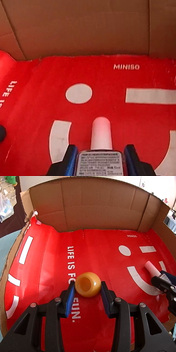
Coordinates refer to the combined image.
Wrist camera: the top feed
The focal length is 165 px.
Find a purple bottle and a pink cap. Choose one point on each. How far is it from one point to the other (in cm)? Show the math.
Purple bottle: at (101, 173), depth ≈ 9.0 cm
Pink cap: at (102, 133), depth ≈ 13.0 cm
Difference in the image plane ≈ 1.8 cm
Depth difference = 13.0 - 9.0 = 4.0 cm
Distance = sqrt(difference in the image plane^2 + depth difference^2) = sqrt(1.8^2 + 4.0^2) = 4.4 cm
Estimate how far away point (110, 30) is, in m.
0.202
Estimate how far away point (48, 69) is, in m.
0.236
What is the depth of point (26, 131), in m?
0.168
